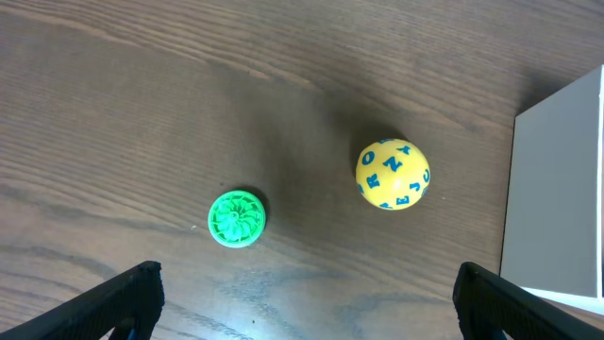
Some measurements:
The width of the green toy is 5.2 centimetres.
